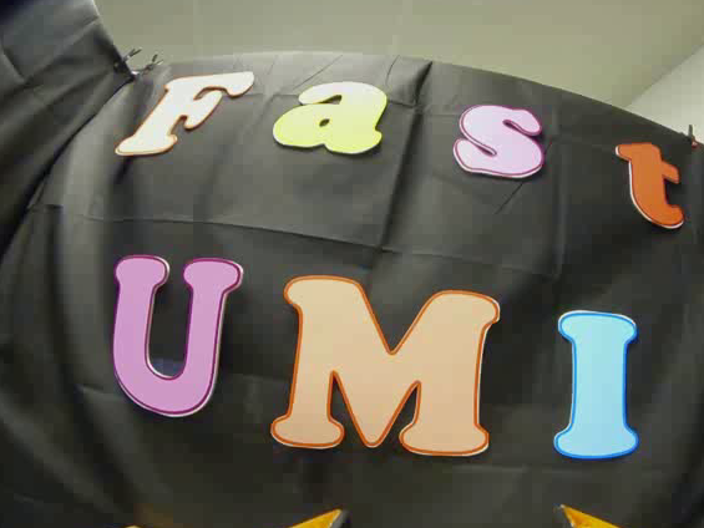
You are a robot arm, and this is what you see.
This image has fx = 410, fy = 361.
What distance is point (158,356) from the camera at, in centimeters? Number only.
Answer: 68.0
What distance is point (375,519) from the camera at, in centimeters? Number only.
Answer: 54.2
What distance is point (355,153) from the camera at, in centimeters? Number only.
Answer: 88.2
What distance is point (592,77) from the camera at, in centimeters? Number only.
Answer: 222.0
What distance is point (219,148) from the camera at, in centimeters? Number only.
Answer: 88.6
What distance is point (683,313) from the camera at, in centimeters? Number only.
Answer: 64.4
